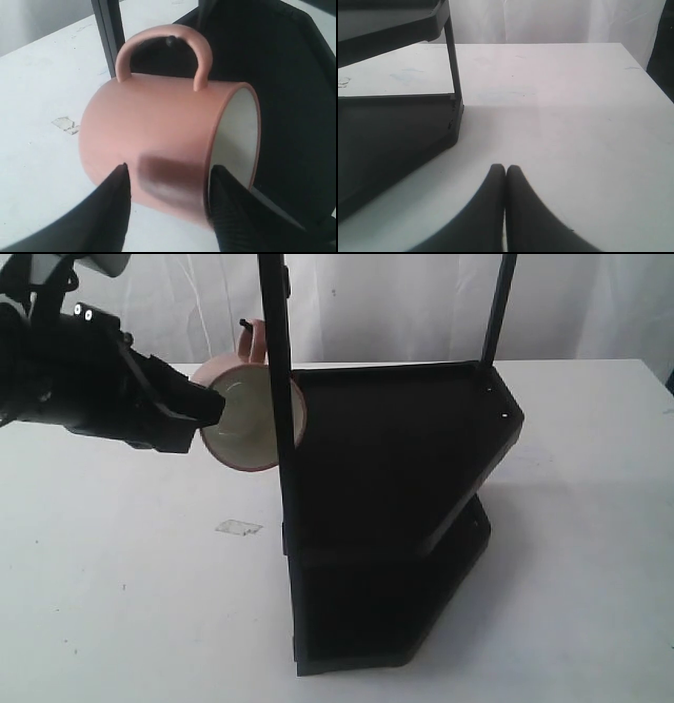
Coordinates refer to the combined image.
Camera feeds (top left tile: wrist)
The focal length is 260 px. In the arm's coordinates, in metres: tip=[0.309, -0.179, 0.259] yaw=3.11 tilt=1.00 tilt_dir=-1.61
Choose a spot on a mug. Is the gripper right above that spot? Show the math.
Mug: pixel (157, 120)
Going straight down, the gripper lands at: (170, 183)
Gap right in the picture ≈ -0.007 m
Gap up in the picture ≈ 0.030 m
Picture right, in the arm's axes = (cos(yaw), sin(yaw)) = (cos(3.11), sin(3.11)) = (-1.000, 0.032)
Picture up, in the arm's axes = (-sin(yaw), cos(yaw)) = (-0.032, -1.000)
Move = gap right × picture right + gap up × picture up = -0.007 × (-1.000, 0.032) + 0.030 × (-0.032, -1.000) = (0.006, -0.030) m
Target = tip + move = (0.309, -0.179) + (0.006, -0.030) = (0.315, -0.209) m
Length of the move = √(0.006² + (-0.030)²) = 0.031 m
Lined up (within 0.02 m)? 0.031 ≥ 0.02, so no
